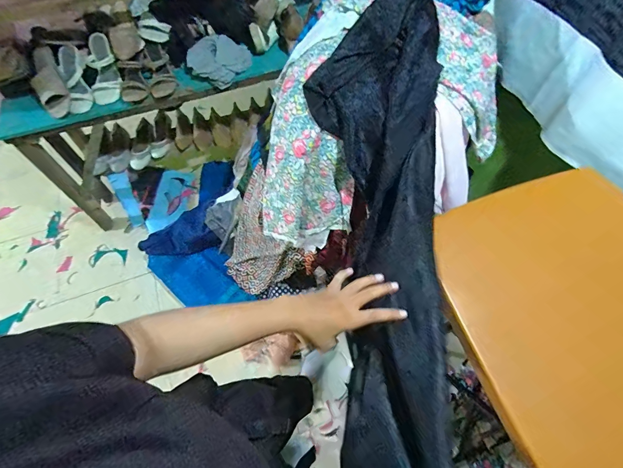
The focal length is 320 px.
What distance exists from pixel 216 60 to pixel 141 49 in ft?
0.873

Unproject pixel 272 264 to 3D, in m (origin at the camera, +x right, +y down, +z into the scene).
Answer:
(-0.144, 0.112, 1.196)

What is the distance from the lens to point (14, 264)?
1424mm

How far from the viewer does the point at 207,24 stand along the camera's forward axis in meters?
1.097

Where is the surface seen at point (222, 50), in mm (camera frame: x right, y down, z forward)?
(-294, -604, 1063)

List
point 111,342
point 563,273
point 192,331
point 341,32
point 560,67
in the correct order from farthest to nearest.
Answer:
point 560,67 → point 341,32 → point 563,273 → point 192,331 → point 111,342

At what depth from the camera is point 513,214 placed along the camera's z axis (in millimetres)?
636

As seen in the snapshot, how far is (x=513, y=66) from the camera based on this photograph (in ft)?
3.258

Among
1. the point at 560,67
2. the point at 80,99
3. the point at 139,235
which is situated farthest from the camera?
the point at 139,235

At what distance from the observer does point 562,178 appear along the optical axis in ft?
2.209

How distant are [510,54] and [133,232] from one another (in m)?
1.625

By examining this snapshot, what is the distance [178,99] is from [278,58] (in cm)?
37.6

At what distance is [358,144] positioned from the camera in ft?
2.580

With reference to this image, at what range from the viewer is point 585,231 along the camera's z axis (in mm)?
564

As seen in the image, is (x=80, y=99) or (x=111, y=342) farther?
(x=80, y=99)

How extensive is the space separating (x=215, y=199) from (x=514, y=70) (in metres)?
1.137

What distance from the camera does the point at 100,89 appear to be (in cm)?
105.5

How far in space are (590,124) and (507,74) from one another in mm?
306

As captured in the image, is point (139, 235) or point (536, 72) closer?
point (536, 72)

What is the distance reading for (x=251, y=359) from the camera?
4.039 feet

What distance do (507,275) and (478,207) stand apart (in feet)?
0.503

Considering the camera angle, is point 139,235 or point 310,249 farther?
point 139,235

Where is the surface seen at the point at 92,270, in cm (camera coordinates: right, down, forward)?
(-96.5, 16.3, 142.0)
